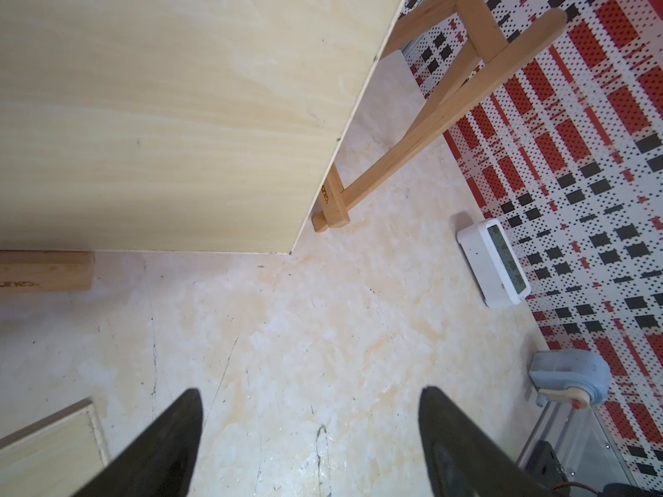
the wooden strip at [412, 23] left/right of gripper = Right
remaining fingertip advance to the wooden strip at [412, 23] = 28.6 centimeters
